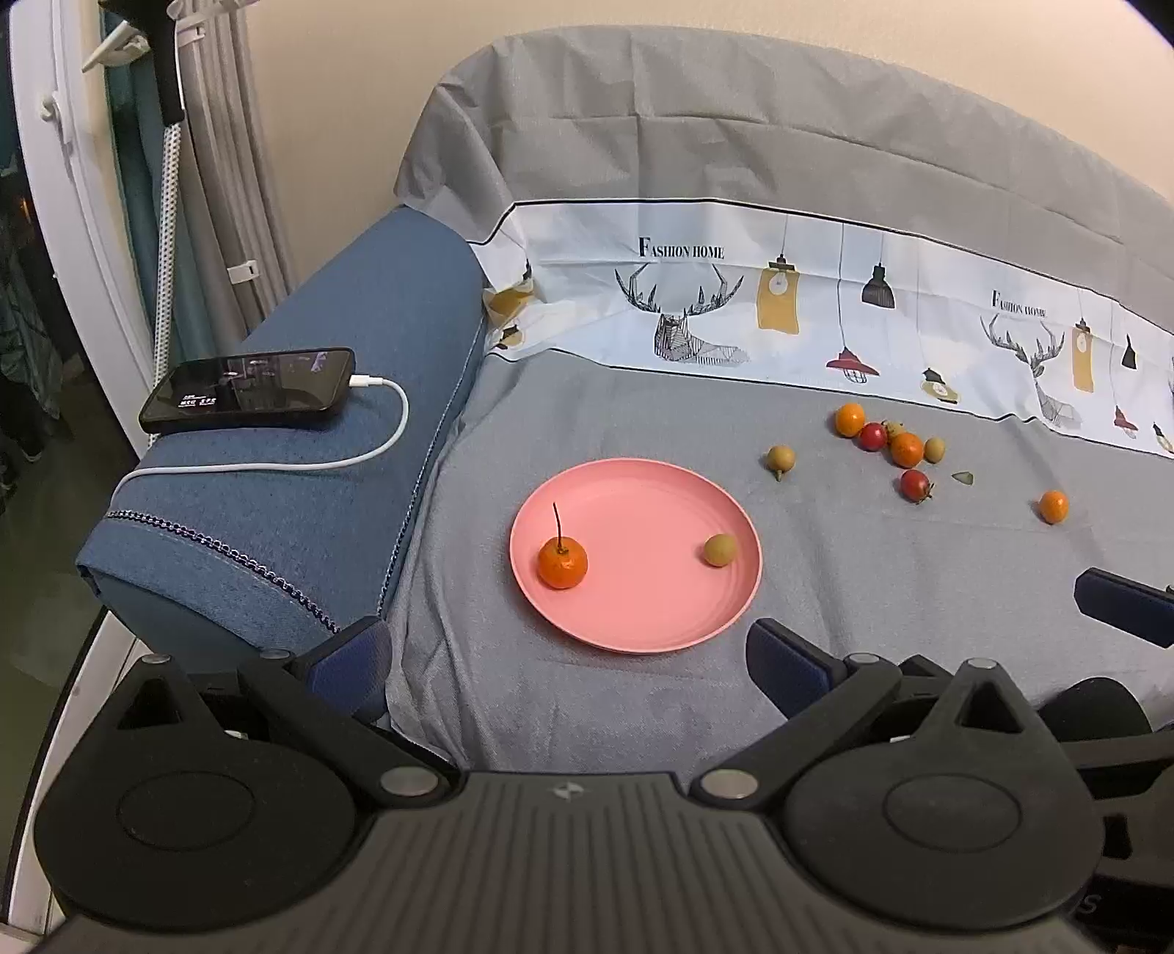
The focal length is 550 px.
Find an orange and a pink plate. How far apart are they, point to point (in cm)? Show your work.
Orange: at (907, 448), depth: about 51.5 cm
Pink plate: at (642, 518), depth: about 46.8 cm
Difference across the image: about 31.3 cm
Depth difference = 51.5 - 46.8 = 4.7 cm
Total distance = sqrt(difference across the image^2 + depth difference^2) = sqrt(31.3^2 + 4.7^2) = 31.7 cm
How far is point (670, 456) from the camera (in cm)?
54.2
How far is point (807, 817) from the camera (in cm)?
5.1
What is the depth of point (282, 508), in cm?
28.8
